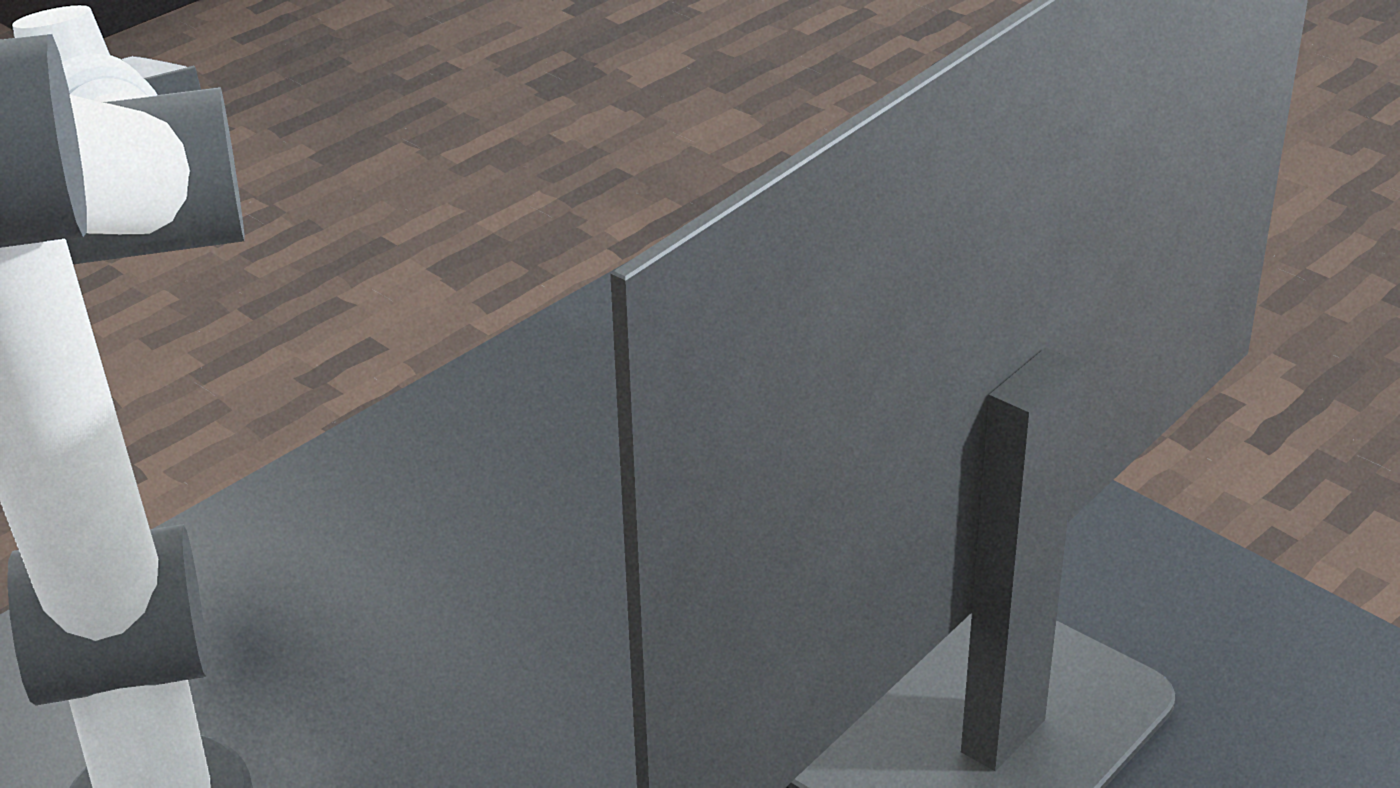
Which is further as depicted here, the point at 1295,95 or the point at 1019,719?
the point at 1295,95

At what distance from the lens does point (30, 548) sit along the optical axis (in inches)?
40.85

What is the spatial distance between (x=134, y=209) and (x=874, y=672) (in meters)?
0.46

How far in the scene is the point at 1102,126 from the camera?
1102mm

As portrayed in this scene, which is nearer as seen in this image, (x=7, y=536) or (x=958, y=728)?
(x=958, y=728)

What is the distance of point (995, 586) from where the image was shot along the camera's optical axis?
3.883 ft

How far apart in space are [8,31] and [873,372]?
2.78m

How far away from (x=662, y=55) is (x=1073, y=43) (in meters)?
2.33

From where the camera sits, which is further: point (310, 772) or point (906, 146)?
point (310, 772)

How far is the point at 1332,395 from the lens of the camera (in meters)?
2.58

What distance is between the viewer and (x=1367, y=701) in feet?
4.32

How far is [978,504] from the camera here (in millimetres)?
1161

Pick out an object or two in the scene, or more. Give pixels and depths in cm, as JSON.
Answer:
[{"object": "monitor", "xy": [937, 401], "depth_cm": 107.3}]

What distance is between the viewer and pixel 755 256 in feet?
2.91

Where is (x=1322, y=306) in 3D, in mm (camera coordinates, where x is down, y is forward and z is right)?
(-114, 2738, 809)

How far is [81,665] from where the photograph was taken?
1.10m

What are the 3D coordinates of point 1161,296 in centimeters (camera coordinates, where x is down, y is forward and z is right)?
(-5.8, 125.4, 27.5)

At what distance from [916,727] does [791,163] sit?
20.25 inches
